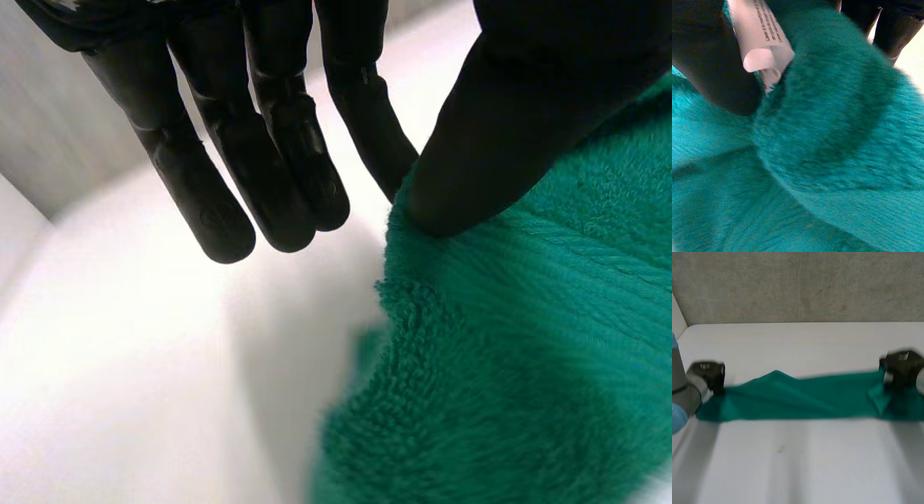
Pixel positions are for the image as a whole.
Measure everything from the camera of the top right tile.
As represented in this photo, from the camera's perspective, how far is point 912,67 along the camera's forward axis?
1.761 ft

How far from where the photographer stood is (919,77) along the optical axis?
1.754ft

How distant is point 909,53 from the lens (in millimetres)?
530

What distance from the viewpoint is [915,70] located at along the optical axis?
1.755 ft
